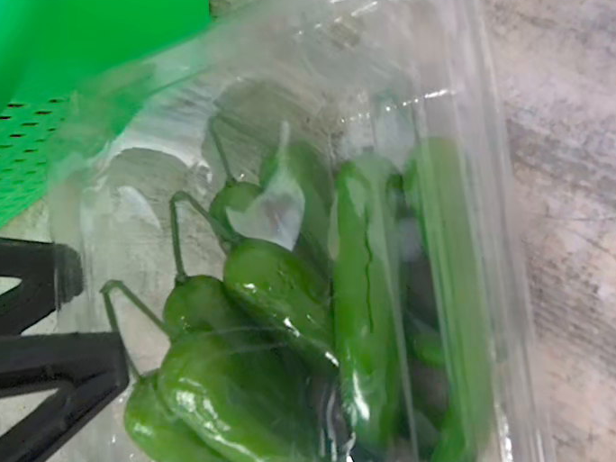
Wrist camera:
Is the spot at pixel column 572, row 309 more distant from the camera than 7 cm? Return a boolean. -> True
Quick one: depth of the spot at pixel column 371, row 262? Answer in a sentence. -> Looking through the camera, the spot at pixel column 371, row 262 is about 15.5 cm away.
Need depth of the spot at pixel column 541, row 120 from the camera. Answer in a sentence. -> Looking through the camera, the spot at pixel column 541, row 120 is about 17.5 cm away.
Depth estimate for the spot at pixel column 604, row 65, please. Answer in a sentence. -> The z-distance from the camera to the spot at pixel column 604, row 65 is 16.5 cm.
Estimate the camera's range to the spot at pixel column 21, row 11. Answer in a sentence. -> The spot at pixel column 21, row 11 is at a depth of 15.4 cm.
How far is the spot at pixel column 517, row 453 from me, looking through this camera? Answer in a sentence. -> The spot at pixel column 517, row 453 sits 17.6 cm from the camera.
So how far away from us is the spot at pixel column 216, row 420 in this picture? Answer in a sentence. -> The range from the camera to the spot at pixel column 216, row 420 is 15.4 cm.
